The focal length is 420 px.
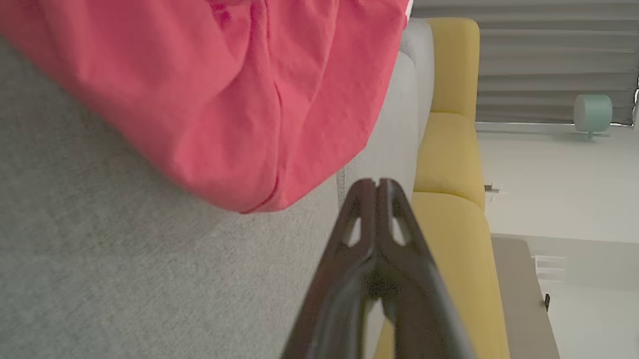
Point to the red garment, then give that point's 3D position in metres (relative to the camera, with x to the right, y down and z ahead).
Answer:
(192, 3), at (-0.032, -0.044, 0.107)

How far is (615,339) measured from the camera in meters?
1.625

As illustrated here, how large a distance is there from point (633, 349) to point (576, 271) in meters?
0.415

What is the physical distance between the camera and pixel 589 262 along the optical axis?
1866 mm

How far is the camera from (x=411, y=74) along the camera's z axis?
1.405 metres

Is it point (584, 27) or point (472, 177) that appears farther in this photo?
point (584, 27)

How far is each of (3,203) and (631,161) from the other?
3.308 m

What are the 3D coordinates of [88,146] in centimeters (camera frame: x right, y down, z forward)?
(-7.3, -1.1, 14.1)

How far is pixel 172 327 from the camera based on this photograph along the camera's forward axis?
0.184 meters

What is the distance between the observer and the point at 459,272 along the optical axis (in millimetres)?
1251

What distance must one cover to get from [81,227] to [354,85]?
0.128m

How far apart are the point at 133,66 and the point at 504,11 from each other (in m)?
3.670

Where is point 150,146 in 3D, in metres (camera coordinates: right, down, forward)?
(-0.040, -0.008, 0.106)

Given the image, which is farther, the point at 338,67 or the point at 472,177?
the point at 472,177

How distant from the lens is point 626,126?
3232 millimetres

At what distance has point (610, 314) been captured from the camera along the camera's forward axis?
69.01 inches

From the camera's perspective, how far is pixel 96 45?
0.297 ft
